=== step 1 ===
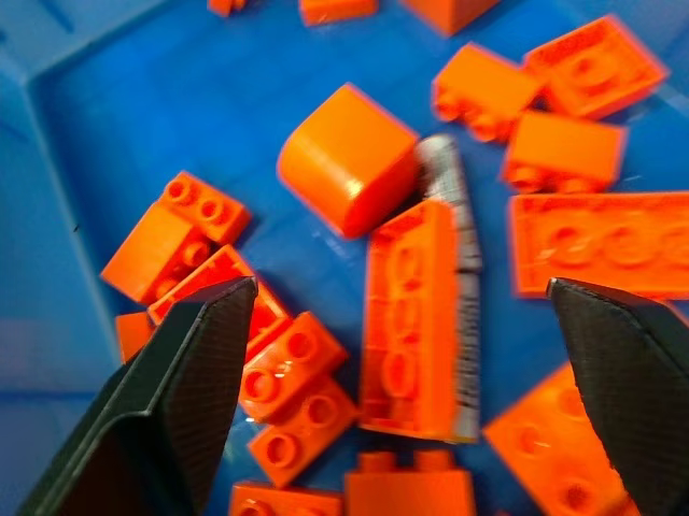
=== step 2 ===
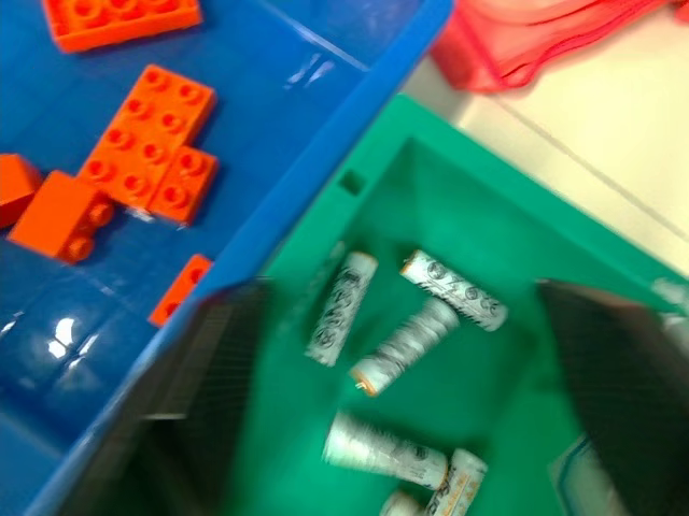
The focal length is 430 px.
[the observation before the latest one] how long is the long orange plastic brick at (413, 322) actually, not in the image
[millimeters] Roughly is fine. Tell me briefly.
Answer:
Around 66mm, longest side.
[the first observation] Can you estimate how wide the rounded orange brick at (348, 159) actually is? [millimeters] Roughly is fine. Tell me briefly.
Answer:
Roughly 40mm.
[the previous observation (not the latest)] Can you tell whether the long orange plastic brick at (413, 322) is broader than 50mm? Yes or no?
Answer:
no
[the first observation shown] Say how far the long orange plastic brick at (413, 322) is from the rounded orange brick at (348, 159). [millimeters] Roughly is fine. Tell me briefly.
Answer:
Straight line: 52mm.
